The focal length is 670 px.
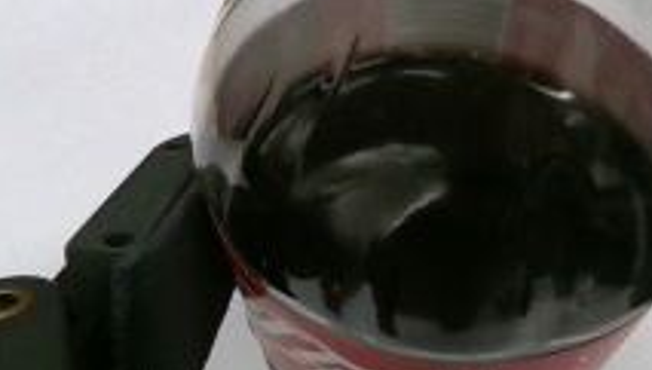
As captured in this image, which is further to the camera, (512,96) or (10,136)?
(10,136)

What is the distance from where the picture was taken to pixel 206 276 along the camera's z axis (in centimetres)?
9.2

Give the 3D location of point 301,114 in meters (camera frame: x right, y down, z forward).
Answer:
(-0.002, -0.007, 0.071)

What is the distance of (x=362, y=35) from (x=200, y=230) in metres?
0.04

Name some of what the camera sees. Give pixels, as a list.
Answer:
- clear cola bottle (454, 200)

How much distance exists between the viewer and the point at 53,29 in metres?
0.25

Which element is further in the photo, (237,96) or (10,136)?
(10,136)

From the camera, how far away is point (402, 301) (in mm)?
69

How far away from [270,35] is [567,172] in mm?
35

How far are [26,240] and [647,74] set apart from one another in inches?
7.27

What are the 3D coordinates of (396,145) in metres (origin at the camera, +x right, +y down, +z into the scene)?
(0.007, -0.004, 0.066)

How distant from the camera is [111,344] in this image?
0.08 meters

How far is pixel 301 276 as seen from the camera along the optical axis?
73mm

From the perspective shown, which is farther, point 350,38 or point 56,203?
point 56,203

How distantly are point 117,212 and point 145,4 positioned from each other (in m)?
0.19

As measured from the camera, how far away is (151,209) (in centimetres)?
8.4

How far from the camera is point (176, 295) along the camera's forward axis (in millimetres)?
83

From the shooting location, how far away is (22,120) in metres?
0.23
